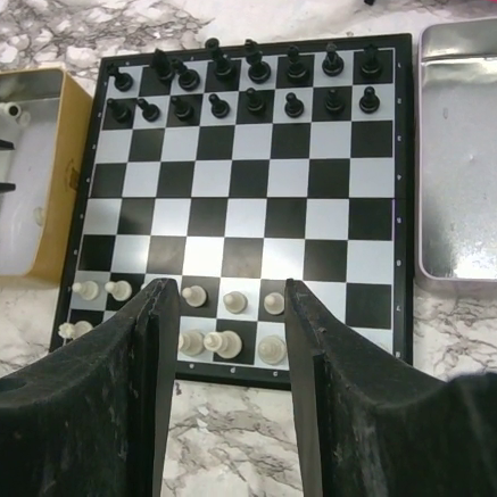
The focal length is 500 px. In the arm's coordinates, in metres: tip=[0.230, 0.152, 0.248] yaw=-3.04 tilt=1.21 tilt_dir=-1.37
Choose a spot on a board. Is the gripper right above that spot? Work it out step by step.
Board: at (239, 201)
Where the gripper would land: (319, 352)
Offset right in the picture ≈ -0.055 m
Offset up in the picture ≈ 0.115 m
Picture right, in the arm's axes = (cos(yaw), sin(yaw)) = (cos(-3.04), sin(-3.04)) = (-0.995, -0.101)
Picture up, in the arm's axes = (-sin(yaw), cos(yaw)) = (0.101, -0.995)
Move = offset right × picture right + offset up × picture up = -0.055 × (-0.995, -0.101) + 0.115 × (0.101, -0.995) = (0.066, -0.109) m
New position = tip + move = (0.230, 0.152) + (0.066, -0.109) = (0.296, 0.043) m
Distance to move = √(0.066² + (-0.109)²) = 0.127 m
Lined up (within 0.02 m)? 0.127 ≥ 0.02, so no
